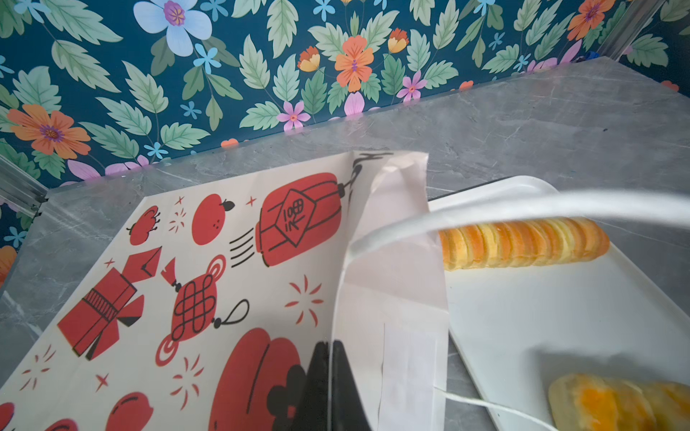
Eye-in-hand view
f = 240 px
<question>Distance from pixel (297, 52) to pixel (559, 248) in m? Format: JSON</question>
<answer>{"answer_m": 0.430}</answer>
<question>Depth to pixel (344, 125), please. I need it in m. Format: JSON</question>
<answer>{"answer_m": 0.448}</answer>
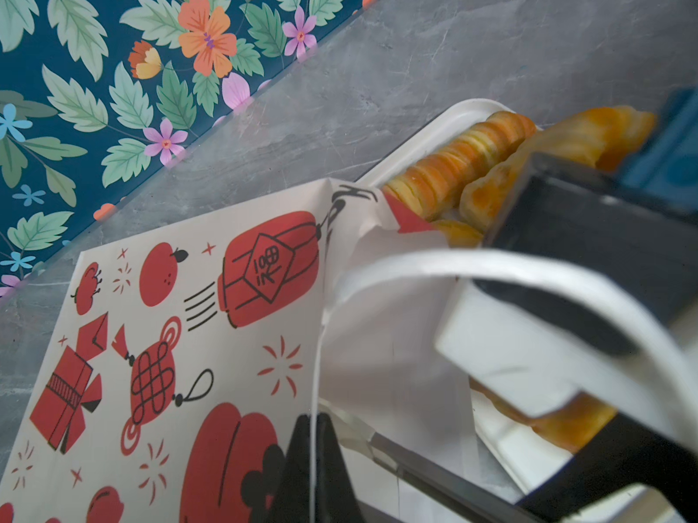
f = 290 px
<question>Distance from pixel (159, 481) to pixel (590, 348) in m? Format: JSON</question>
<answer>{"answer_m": 0.162}</answer>
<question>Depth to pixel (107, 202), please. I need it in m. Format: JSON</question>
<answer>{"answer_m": 0.386}</answer>
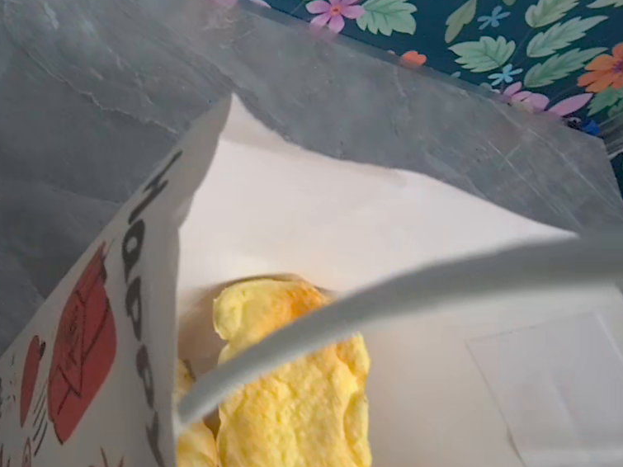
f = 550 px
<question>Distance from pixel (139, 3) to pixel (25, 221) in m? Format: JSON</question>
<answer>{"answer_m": 0.235}</answer>
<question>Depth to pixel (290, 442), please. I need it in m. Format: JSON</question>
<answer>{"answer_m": 0.159}</answer>
